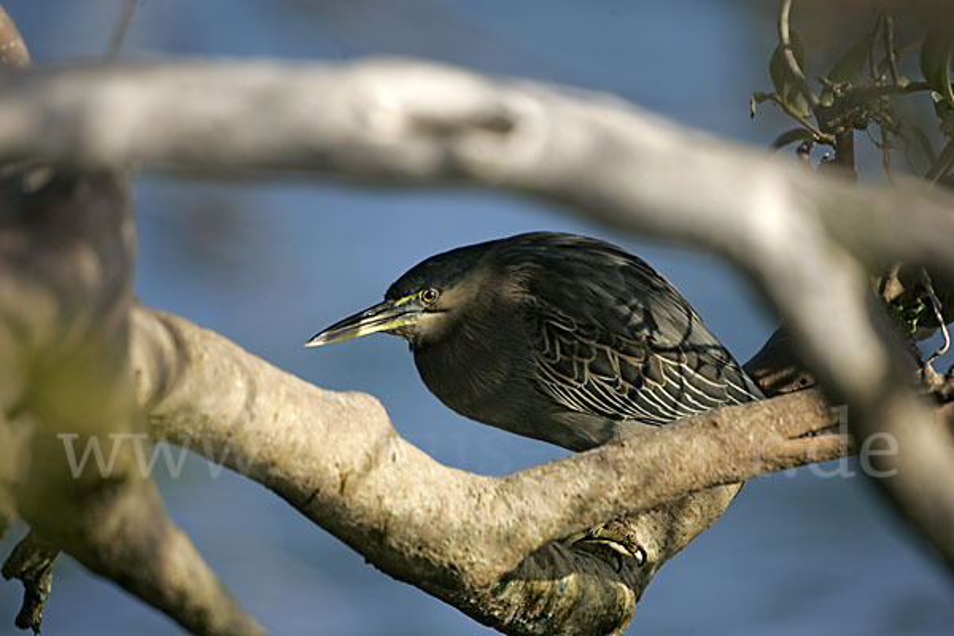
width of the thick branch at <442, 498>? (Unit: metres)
That'd be about 0.069 metres.

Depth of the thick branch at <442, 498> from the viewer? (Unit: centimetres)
Maybe 83.5 centimetres.

